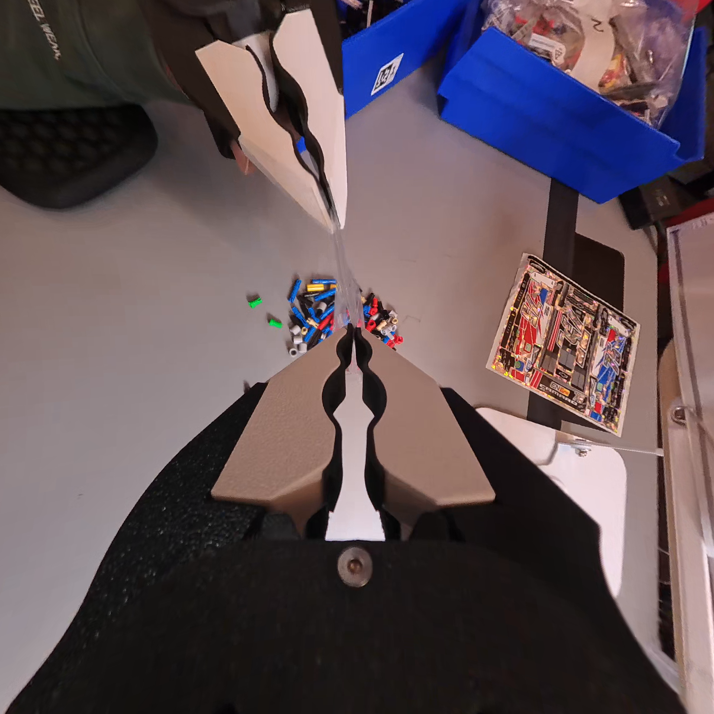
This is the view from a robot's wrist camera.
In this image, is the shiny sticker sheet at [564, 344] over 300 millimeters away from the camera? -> yes
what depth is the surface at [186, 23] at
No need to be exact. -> 143 millimeters
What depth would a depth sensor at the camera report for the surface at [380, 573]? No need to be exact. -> 49 millimeters
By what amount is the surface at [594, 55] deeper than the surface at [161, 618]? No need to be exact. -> 267 millimeters
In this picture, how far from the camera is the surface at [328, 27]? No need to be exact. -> 154 millimeters
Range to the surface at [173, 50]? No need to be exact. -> 144 millimeters
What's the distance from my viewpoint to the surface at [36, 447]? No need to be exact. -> 227 millimeters
